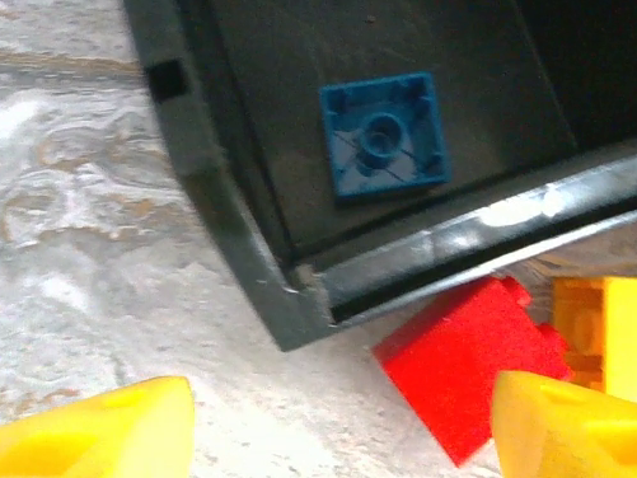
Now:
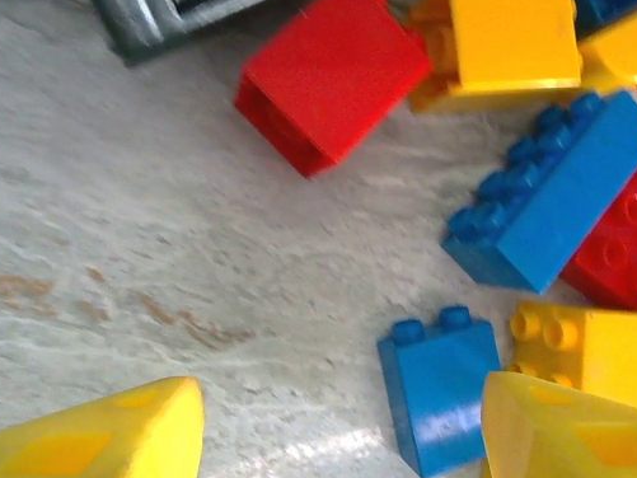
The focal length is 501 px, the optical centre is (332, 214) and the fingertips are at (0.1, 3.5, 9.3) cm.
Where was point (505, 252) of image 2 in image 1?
out of view
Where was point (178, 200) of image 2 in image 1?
[312, 435]
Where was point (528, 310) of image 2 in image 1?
out of view
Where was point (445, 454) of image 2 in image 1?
out of view
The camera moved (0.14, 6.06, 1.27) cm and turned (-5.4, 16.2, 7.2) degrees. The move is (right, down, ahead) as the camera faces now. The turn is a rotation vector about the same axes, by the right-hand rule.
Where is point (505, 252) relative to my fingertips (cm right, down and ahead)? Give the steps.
In image 1: out of view, so can't triangulate
Estimated depth ≈ 13.2 cm
Right of the camera = (x - centre x) * depth / focal length = (505 - 332) * 13.2 / 501 = 4.6 cm
Down from the camera = (y - centre y) * depth / focal length = (252 - 214) * 13.2 / 501 = 1.0 cm
From the fingertips = (right, down, depth) - fingertips = (4.6, 1.0, 13.2) - (0.1, 3.5, 9.3) = (4.5, -2.5, 3.9) cm
Would the fingertips close on that exact spot? no
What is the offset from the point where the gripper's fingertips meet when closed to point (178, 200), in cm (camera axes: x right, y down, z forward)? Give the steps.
In image 1: (312, 435)
Lens distortion: small
Without the rotation = (312, 435) rotated by (5.4, -16.2, -7.2) degrees = (194, 399)
Disparity in y = 399 - 200 = 199 px
Pixels from centre = 399 - 214 = 185 px
Depth = (focal length * move down - pixels from centre * move ahead) / disparity = (501 * 6.06 - 185 * 1.27) / 199 = (3036.06 - 234.95) / 199 = 2801.11 / 199 = 14.1 cm
Right of the camera = (x - centre x) * depth / focal length = (178 - 332) * 14.1 / 501 = -4.3 cm
Down from the camera = (y - centre y) * depth / focal length = (200 - 214) * 14.1 / 501 = -0.4 cm
From the fingertips = (right, down, depth) - fingertips = (-4.3, -0.4, 14.1) - (0.1, 3.5, 9.3) = (-4.4, -3.9, 4.8) cm
Would the fingertips close on that exact spot? no
